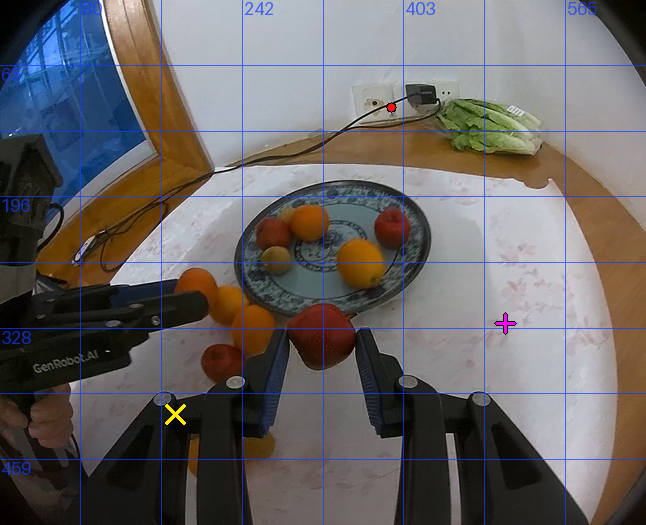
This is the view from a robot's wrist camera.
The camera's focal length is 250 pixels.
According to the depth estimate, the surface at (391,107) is 43.9 cm from the camera.
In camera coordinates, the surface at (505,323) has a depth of 14.0 cm.
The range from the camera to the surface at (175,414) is 6.0 cm.
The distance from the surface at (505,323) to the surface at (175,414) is 19.5 cm.
